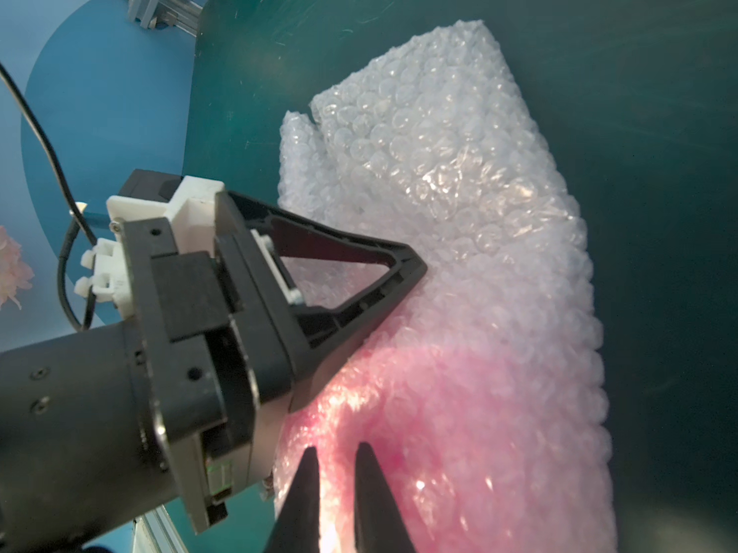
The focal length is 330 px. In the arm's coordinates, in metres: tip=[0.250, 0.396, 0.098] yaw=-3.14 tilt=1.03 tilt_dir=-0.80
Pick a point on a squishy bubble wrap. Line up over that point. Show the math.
Squishy bubble wrap: at (427, 406)
Spot straight below the gripper: (347, 472)
Error right in the picture ~ 0.014 m
Error up in the picture ~ 0.017 m
Picture right, in the arm's axes = (cos(yaw), sin(yaw)) = (cos(-3.14), sin(-3.14)) = (-1.000, -0.002)
Picture up, in the arm's axes = (-sin(yaw), cos(yaw)) = (0.002, -1.000)
Move = error right * picture right + error up * picture up = 0.014 * (-1.000, -0.002) + 0.017 * (0.002, -1.000) = (-0.014, -0.017) m
Goal = tip + move = (0.250, 0.396) + (-0.014, -0.017) = (0.236, 0.379) m
Distance to move = sqrt((-0.014)**2 + (-0.017)**2) = 0.022 m
Lined up to begin with (within 0.02 m)? 0.022 >= 0.02, so no
